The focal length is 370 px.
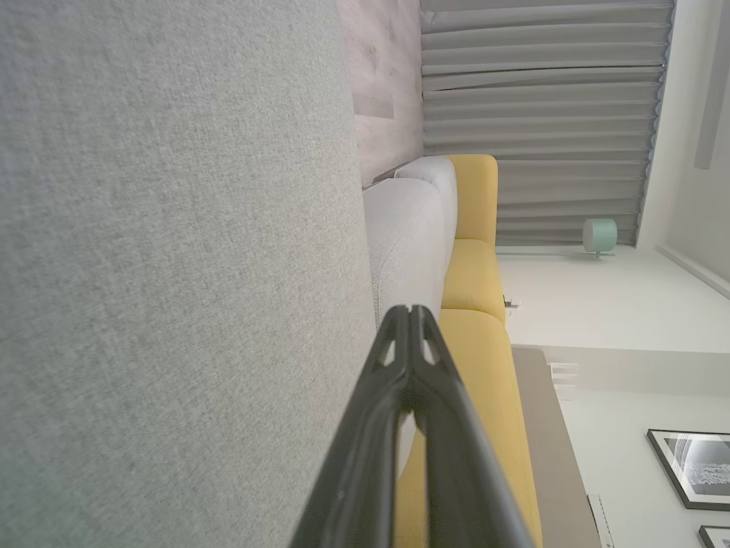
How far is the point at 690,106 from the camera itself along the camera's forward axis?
276.3cm

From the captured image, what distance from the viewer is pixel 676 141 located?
2.868 metres

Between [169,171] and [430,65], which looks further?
[430,65]

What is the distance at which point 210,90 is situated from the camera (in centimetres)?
17.9

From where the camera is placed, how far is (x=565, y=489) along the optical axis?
110.3 cm

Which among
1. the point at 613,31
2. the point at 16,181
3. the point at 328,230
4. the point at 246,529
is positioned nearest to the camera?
the point at 16,181

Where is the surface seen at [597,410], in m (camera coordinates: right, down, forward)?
(1.191, 0.702, 1.741)

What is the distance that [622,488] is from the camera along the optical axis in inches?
52.43

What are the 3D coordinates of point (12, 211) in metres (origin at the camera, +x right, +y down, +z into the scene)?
(-0.095, -0.017, 0.107)

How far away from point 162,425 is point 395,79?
2439mm

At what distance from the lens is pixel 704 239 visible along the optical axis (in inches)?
102.27

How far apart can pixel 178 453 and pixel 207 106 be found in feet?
0.495

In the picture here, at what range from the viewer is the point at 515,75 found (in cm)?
310.8

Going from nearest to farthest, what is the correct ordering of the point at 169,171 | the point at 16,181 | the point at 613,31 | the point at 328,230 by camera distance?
the point at 16,181 → the point at 169,171 → the point at 328,230 → the point at 613,31

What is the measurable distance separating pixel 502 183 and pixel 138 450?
3698 millimetres

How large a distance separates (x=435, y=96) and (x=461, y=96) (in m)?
0.231

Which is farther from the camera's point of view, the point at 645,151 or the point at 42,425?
the point at 645,151

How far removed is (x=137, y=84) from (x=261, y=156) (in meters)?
0.076

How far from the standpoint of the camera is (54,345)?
11.6cm

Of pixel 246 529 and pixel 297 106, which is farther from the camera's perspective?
pixel 297 106

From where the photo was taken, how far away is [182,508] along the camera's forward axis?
0.157 meters

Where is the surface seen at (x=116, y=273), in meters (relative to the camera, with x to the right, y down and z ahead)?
(-0.084, 0.000, 0.134)

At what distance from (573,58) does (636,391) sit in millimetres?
2705
